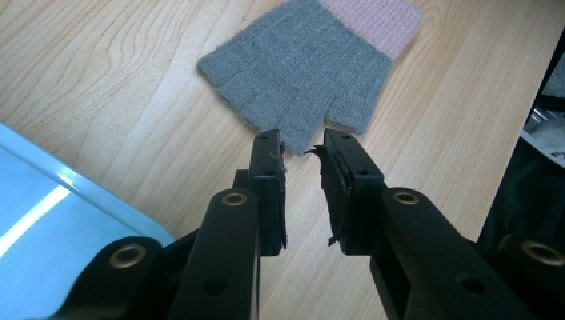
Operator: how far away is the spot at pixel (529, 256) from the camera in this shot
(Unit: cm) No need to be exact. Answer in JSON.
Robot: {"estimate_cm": 6}
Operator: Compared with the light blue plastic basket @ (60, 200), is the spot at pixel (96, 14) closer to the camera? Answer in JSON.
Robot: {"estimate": false}
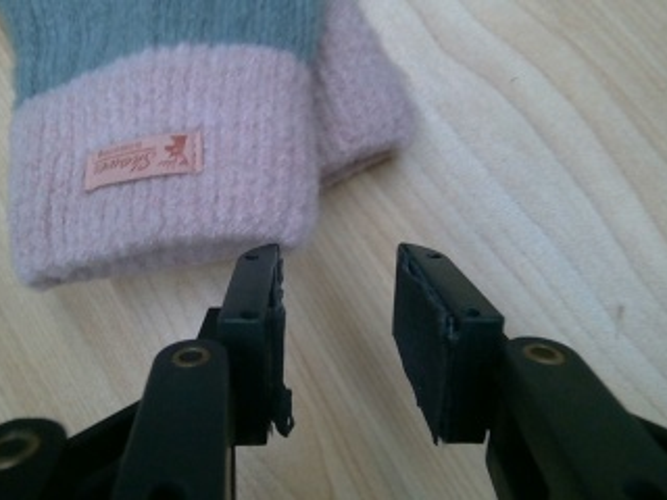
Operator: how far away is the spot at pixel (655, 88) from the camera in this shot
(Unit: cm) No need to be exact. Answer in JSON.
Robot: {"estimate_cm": 14}
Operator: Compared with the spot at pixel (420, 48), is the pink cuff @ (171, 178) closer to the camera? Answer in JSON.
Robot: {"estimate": true}
